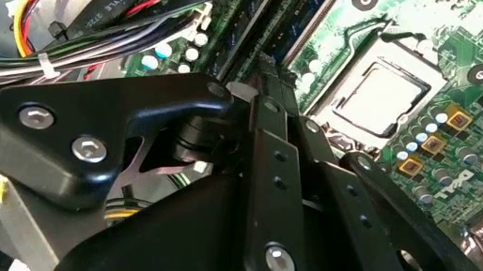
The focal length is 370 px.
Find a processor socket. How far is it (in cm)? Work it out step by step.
Position in the image: (387, 83)
Endpoints: (339, 132), (416, 53)
Size in pixels = sqrt((416 - 339)**2 + (132 - 53)**2) = 110 px
Physical size ~ 5.4 cm
Depth = focal length * physical size / size in pixels = 370 * 5.4 / 110 = 18.2 cm
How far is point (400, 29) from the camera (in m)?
0.17
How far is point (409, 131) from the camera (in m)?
0.20
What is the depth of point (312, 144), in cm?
11.5
